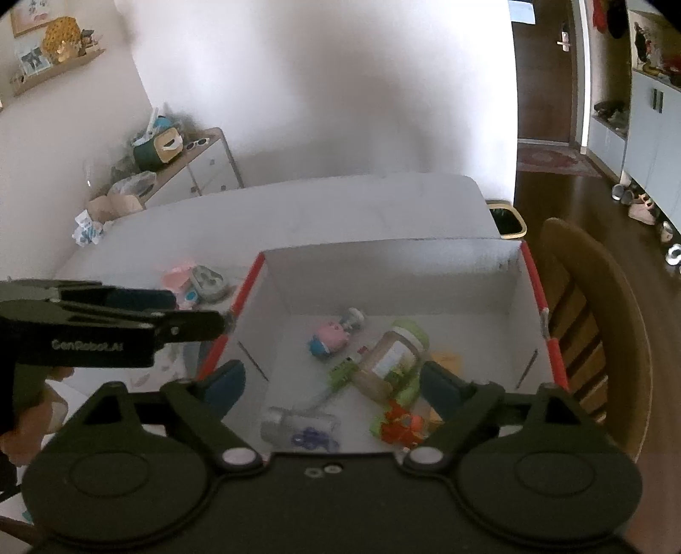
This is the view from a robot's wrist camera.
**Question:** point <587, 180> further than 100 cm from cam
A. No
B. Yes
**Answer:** B

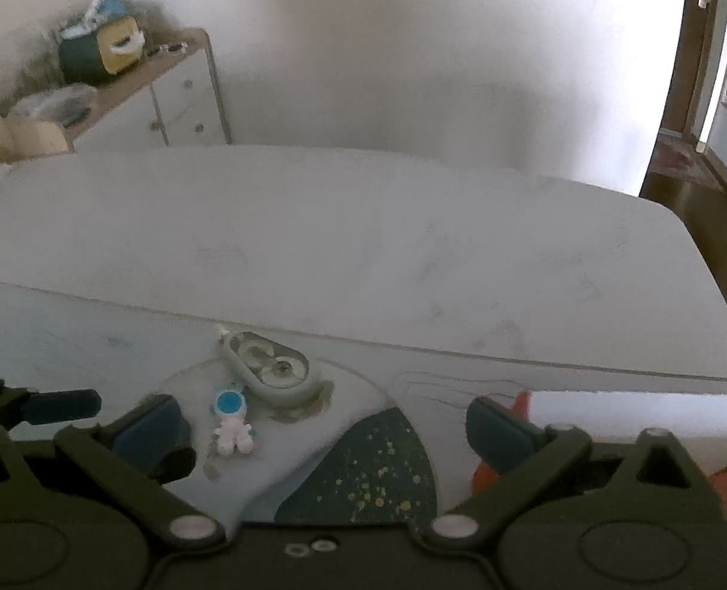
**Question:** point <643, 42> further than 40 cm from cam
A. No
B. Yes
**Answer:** B

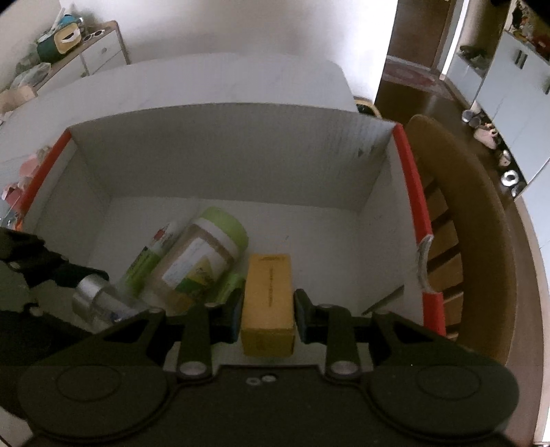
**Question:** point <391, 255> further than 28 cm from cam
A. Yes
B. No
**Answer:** B

